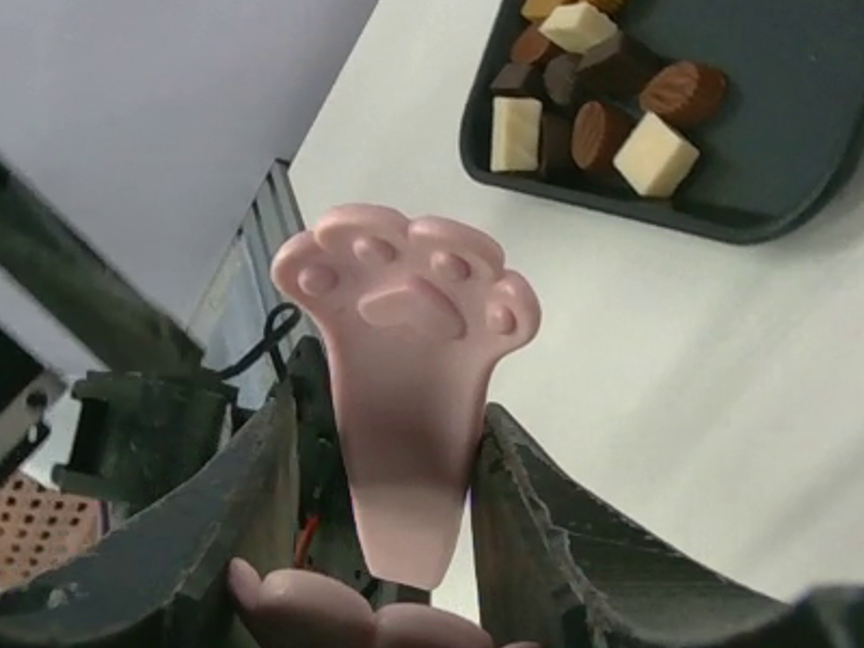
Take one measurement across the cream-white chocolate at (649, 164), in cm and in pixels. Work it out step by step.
Physical size ≈ 2.8 cm
Edges: (631, 187), (676, 132)
Apparent size = √((676 − 631)² + (187 − 132)²) = 71 px
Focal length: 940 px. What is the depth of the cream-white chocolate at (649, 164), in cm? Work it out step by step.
Distance = focal length × physical size ÷ apparent size = 940 × 2.8 ÷ 71 = 37.1 cm
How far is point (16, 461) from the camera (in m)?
0.255
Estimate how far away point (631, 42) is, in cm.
40.3
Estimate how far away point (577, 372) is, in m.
0.409
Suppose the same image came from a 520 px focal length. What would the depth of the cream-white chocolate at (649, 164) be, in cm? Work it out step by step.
Distance = focal length × physical size ÷ apparent size = 520 × 2.8 ÷ 71 = 20.5 cm
